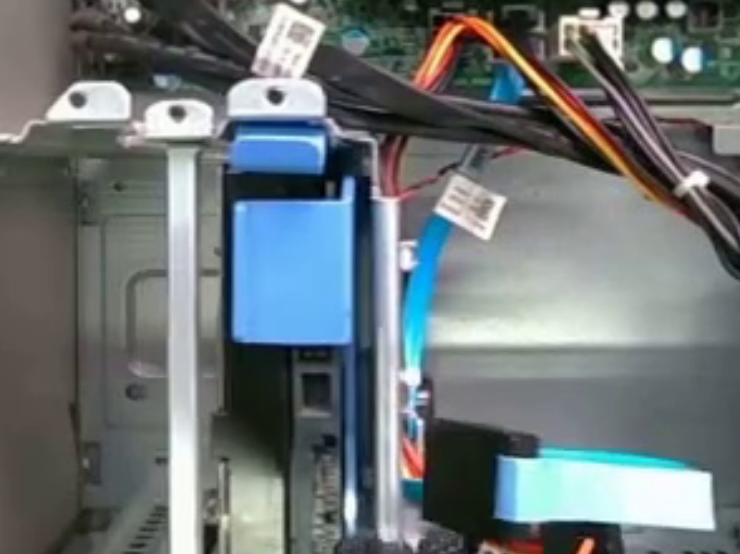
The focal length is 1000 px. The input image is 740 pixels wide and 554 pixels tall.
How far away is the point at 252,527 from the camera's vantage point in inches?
7.47

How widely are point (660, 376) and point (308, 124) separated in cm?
20.5

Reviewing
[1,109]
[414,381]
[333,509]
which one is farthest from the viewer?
[414,381]

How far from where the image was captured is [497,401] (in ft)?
1.12

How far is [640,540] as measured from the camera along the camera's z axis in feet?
1.12

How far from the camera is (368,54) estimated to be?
0.31 metres

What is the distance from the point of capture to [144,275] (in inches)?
13.18

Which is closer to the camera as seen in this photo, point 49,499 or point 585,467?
point 585,467

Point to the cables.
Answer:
[290, 41]

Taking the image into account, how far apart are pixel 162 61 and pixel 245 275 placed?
0.10 m

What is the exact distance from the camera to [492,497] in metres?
0.14

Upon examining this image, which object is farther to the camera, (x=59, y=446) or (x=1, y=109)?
(x=59, y=446)

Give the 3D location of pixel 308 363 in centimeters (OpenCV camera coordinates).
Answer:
(-1.2, 1.6, 18.7)

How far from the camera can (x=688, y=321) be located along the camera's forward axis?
34.0 centimetres

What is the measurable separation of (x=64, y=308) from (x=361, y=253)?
159 millimetres

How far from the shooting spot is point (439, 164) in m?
0.29

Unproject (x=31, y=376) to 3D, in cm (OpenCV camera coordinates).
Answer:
(-9.5, 2.8, 28.0)

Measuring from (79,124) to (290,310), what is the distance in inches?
2.05
